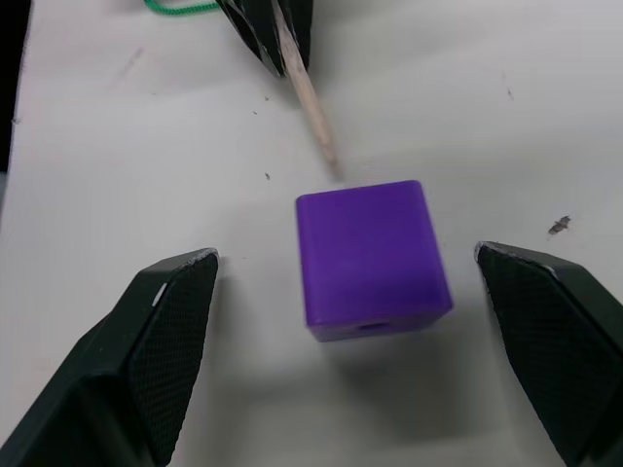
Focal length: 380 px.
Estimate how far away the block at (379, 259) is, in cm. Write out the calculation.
Real size: about 3.0 cm
Edge pixels: (301, 270), (439, 252)
Size in the image = sqrt((439 - 301)^2 + (270 - 252)^2) = 139 px
Depth = focal length * real size / size in the image = 380 * 3.0 / 139 = 8.2 cm
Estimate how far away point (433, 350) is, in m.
0.09
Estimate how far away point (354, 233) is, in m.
0.09
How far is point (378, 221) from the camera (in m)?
0.09
